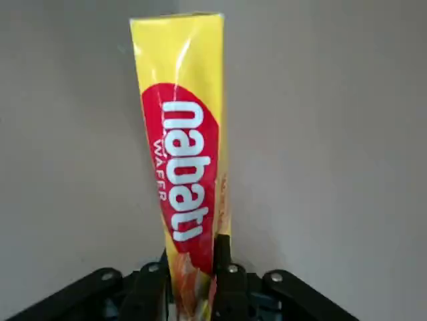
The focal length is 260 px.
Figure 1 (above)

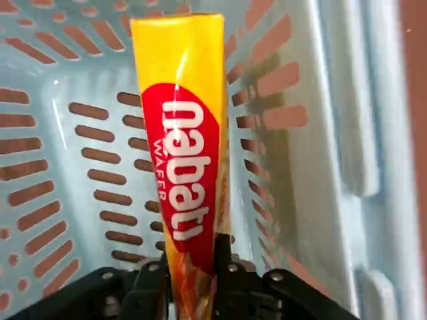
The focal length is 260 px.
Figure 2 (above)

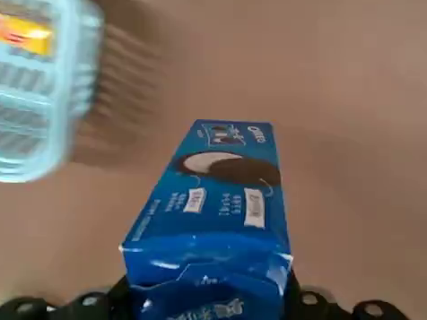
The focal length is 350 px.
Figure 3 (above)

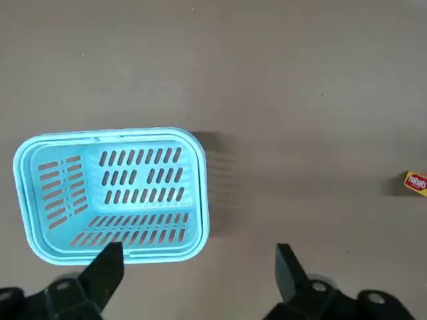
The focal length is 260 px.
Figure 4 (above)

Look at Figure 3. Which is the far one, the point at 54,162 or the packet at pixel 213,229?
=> The point at 54,162
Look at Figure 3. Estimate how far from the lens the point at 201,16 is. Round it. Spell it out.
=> Forty-eight centimetres
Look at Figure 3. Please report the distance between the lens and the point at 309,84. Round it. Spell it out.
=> Fifty-one centimetres
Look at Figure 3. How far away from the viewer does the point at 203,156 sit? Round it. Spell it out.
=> Eighteen centimetres
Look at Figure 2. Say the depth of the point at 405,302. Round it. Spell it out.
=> Nine centimetres
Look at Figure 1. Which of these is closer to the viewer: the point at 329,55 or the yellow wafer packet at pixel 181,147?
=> The yellow wafer packet at pixel 181,147
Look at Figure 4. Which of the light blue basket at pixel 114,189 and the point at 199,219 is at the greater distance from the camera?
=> The light blue basket at pixel 114,189
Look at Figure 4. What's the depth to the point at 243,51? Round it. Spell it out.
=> Fifty-six centimetres
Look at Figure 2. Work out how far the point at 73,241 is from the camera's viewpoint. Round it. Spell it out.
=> Twenty-four centimetres
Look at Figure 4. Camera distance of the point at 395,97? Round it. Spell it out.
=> Fifty-seven centimetres
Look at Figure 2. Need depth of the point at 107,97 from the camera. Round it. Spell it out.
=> Twenty-four centimetres
